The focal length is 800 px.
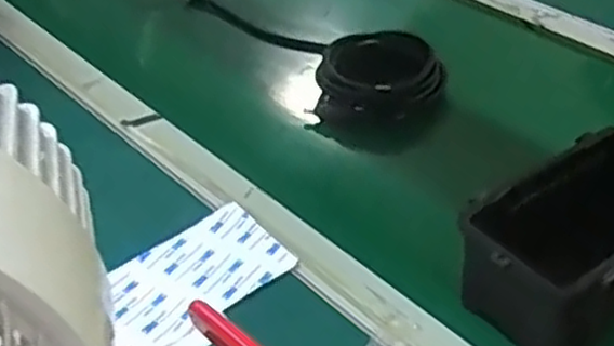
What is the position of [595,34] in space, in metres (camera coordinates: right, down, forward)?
(0.319, -0.154, 0.867)

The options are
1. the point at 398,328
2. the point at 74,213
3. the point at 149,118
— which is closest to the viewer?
the point at 74,213

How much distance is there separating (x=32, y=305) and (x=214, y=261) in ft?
1.208

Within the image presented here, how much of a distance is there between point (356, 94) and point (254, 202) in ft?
0.625

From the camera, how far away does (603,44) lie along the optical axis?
0.853m

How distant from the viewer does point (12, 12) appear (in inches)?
39.22

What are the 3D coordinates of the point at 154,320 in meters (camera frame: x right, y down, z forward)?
(-0.107, 0.104, 0.578)

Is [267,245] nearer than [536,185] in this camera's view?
No

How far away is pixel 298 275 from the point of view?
603 millimetres

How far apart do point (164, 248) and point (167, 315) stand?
7.1cm

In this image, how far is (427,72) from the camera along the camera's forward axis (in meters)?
0.778

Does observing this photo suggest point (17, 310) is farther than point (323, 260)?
No

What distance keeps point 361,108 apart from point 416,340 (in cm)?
30.7

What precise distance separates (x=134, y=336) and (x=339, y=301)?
0.144 meters

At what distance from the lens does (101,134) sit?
3.121 feet

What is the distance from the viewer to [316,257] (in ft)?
2.020

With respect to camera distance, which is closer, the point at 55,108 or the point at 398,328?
the point at 398,328

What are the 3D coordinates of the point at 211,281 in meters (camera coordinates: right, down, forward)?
(-0.070, 0.080, 0.602)

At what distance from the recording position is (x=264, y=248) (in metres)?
0.627

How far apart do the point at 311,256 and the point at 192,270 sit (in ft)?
0.295

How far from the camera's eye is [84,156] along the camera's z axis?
36.92 inches

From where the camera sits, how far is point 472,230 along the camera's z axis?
52.1 centimetres

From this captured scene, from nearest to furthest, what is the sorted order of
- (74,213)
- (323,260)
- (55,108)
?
1. (74,213)
2. (323,260)
3. (55,108)
